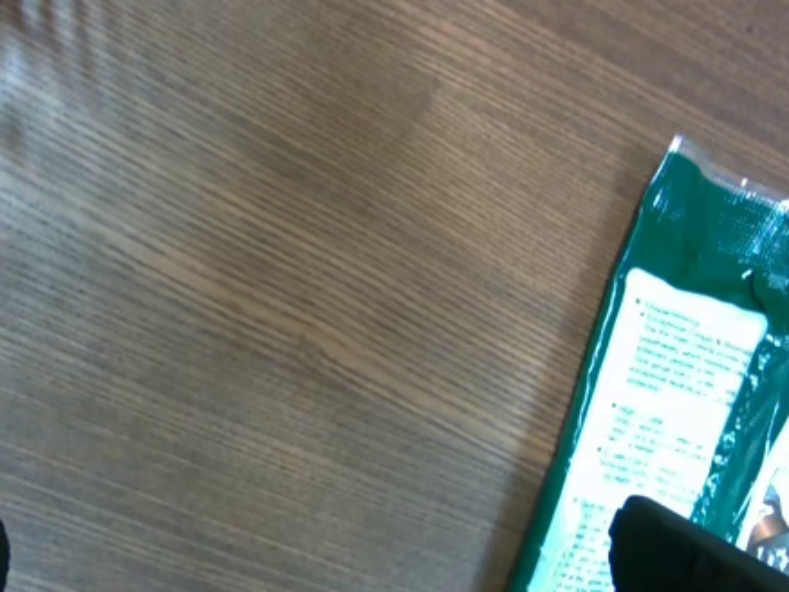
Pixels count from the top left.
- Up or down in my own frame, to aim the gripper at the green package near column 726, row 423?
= down
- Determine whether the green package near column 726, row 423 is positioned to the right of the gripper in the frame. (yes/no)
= Yes
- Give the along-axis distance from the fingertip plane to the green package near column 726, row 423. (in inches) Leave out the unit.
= 3.8
